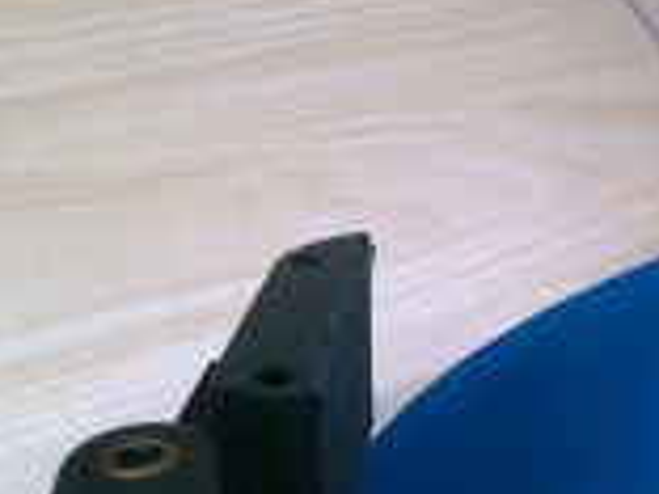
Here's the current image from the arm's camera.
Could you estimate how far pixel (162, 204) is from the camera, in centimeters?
19.5 cm
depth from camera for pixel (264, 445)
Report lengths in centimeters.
7.9 cm
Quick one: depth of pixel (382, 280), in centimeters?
18.4 cm
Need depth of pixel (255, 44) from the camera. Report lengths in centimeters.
22.4 cm
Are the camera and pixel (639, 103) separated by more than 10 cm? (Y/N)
Y
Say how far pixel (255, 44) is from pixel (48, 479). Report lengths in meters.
0.111 m
